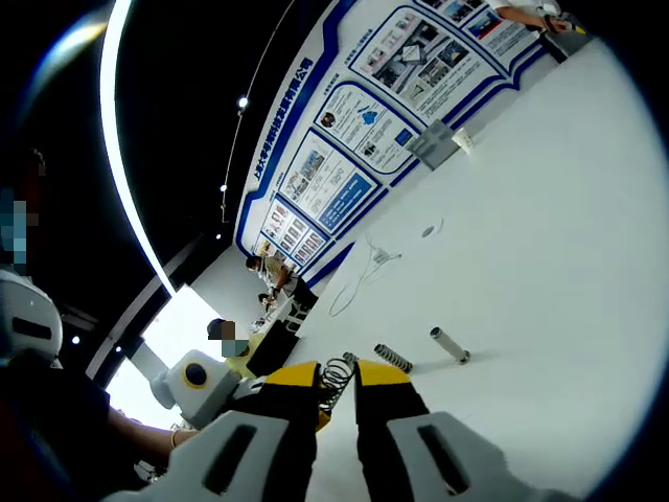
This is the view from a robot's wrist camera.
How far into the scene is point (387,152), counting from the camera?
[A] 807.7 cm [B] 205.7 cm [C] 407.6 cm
[B]

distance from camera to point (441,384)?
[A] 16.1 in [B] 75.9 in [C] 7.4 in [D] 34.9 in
[C]

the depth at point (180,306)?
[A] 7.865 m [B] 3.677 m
[B]

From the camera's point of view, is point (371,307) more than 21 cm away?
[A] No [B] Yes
[B]

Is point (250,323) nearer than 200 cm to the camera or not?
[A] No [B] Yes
[A]

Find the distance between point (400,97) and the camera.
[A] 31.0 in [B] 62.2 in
[B]

